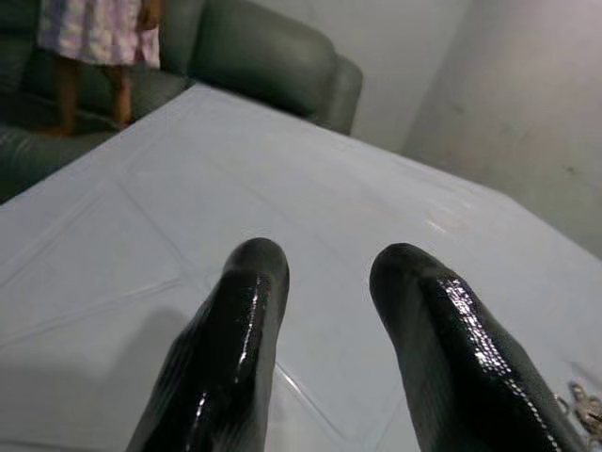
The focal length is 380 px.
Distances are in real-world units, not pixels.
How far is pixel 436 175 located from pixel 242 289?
79.5cm

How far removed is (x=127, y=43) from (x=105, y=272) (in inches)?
41.04

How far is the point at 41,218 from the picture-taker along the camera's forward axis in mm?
198

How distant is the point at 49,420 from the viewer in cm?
11.3

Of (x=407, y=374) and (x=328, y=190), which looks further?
(x=328, y=190)

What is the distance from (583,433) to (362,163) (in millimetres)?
512

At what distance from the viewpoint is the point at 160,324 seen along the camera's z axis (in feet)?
0.537

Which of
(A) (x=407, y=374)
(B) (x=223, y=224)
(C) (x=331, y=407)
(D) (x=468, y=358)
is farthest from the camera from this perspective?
(B) (x=223, y=224)

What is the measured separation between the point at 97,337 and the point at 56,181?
13.8cm

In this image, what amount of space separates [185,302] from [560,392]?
22.7cm

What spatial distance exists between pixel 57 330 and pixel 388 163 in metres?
0.669

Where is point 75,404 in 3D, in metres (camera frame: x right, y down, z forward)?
(-0.073, 0.057, 0.120)

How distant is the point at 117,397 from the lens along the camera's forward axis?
0.127 metres

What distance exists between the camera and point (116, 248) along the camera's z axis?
0.653 feet

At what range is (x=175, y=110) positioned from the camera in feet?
1.687

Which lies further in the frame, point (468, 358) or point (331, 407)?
point (331, 407)

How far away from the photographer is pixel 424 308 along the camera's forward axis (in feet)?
0.239

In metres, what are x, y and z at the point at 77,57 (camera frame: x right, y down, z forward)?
(-0.578, -0.425, 0.967)

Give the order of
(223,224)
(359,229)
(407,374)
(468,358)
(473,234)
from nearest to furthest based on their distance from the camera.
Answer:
(468,358), (407,374), (223,224), (359,229), (473,234)

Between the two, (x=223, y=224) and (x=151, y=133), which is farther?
(x=151, y=133)

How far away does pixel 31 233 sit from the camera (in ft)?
0.607

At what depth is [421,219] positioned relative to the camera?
1.540ft

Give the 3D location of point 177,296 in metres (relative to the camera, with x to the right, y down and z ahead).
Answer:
(-0.061, 0.034, 0.183)
